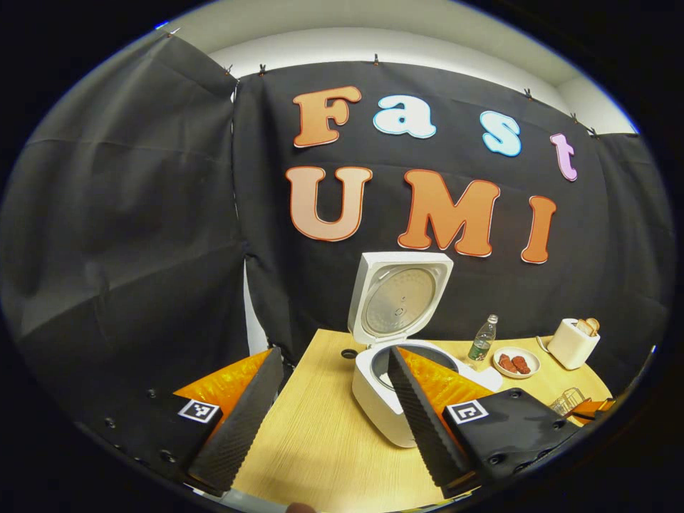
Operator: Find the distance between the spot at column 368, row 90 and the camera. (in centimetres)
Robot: Approx. 67.1 centimetres.
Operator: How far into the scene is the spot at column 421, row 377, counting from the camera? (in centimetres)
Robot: Approx. 10.1 centimetres.
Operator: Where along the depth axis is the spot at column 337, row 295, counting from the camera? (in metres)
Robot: Approx. 0.897 metres.
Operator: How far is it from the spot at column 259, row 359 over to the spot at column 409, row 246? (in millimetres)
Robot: Approx. 721 millimetres.
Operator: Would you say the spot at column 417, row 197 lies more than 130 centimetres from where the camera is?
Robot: Nope.
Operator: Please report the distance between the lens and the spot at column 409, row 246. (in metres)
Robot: Approx. 0.774 metres.
